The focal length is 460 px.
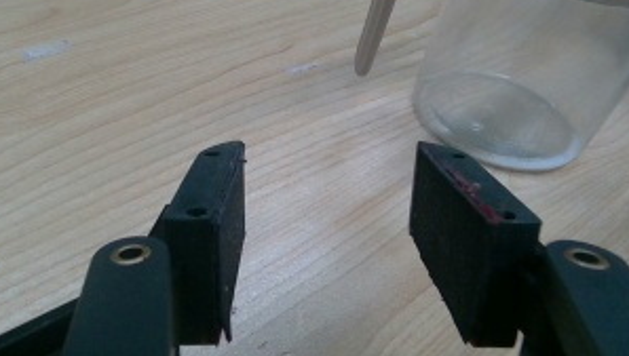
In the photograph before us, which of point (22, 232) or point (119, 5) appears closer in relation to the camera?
point (22, 232)

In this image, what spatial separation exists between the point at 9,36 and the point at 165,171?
0.125 metres

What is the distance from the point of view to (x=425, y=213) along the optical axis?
3.87 inches

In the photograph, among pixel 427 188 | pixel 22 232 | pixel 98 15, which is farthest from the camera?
pixel 98 15

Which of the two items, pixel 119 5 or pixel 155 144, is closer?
pixel 155 144

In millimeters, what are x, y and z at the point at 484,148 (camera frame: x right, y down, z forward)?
(69, -12, 191)

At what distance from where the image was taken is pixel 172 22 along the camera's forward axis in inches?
9.51

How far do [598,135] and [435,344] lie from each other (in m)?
0.145

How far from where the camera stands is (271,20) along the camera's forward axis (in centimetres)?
25.7

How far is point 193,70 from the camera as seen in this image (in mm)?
214

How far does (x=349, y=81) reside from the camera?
0.225 metres

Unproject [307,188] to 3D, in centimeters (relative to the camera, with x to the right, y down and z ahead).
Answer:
(-0.3, 0.4, 17.2)

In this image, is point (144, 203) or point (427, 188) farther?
point (144, 203)

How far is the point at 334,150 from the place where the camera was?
7.43 inches

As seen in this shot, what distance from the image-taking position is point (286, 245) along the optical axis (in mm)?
153

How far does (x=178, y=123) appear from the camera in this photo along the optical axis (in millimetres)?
187

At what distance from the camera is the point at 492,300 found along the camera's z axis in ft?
0.253

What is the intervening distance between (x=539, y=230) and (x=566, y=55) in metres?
0.111

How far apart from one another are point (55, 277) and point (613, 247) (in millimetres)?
189

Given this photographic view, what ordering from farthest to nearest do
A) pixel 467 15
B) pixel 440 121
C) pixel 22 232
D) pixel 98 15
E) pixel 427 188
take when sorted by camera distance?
pixel 98 15 → pixel 440 121 → pixel 467 15 → pixel 22 232 → pixel 427 188

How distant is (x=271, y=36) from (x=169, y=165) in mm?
108

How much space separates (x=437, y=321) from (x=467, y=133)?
8.2 cm

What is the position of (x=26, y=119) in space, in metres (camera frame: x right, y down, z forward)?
(-0.117, -0.024, 0.176)
